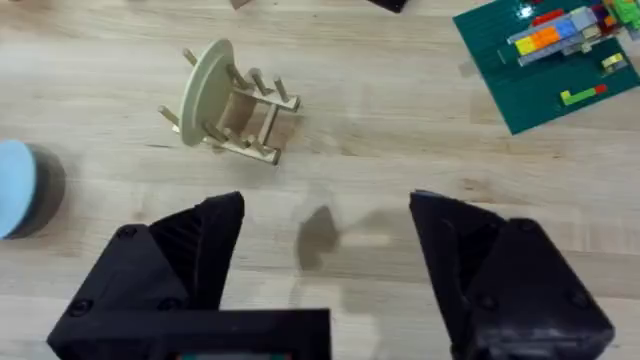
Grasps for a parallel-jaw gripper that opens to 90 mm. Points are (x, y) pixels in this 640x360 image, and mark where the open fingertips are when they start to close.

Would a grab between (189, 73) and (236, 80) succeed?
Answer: Yes

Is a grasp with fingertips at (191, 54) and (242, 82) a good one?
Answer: Yes

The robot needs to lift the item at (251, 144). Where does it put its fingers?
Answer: [[186, 70], [230, 107]]

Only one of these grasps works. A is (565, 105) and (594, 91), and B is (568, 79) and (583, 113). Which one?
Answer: B

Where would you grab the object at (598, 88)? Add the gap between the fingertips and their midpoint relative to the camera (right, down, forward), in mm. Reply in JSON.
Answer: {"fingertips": [[576, 85], [586, 110]], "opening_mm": 31, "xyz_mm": [291, -87, 414]}

